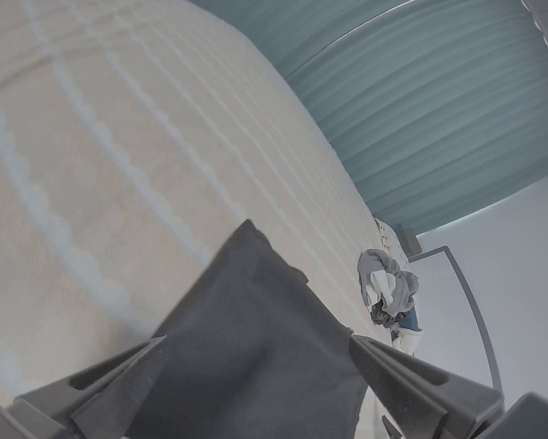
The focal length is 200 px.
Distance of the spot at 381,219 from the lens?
The spot at 381,219 sits about 166.7 cm away.
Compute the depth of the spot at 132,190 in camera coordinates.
Close to 13.2 cm.
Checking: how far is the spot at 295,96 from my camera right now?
About 103.2 cm.
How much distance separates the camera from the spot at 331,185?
It's roughly 66.4 cm from the lens.
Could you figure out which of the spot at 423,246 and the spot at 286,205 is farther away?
The spot at 423,246 is farther.
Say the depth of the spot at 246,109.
I'd estimate 37.7 cm.
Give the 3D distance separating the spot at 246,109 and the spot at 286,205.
Close to 22.3 cm.
